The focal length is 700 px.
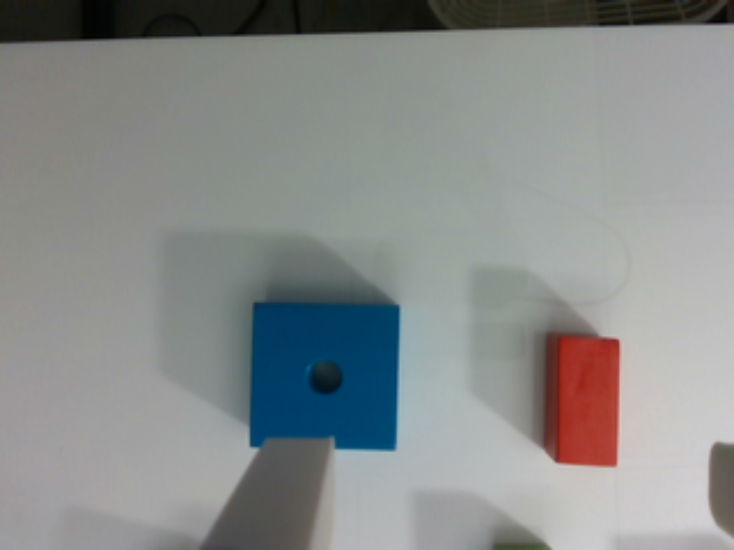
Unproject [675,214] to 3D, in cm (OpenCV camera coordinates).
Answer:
(15.4, -3.0, 35.7)

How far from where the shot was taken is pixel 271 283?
362 millimetres

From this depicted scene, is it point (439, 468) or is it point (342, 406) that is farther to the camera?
point (439, 468)

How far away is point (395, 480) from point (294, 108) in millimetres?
197

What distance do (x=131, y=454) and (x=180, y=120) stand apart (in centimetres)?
17.3

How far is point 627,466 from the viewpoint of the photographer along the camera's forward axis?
1.164ft

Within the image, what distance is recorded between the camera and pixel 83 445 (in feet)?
1.185

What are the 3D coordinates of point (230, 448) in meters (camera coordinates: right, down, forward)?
(-0.071, 0.089, 0.360)

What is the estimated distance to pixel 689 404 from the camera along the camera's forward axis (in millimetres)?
354

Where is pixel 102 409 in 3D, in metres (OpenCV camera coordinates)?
(-0.136, 0.069, 0.362)

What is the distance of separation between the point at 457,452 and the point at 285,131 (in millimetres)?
186

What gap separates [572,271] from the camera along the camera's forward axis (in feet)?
1.174

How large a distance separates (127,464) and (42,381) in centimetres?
6.1

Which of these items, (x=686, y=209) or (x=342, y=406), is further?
(x=686, y=209)

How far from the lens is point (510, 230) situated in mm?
359

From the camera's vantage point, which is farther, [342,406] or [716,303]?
[716,303]

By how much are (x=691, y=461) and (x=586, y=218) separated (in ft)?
0.433

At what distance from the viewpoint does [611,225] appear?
1.173ft

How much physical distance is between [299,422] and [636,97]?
233 millimetres

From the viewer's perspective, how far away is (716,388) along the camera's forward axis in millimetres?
354

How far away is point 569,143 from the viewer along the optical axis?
1.178 feet
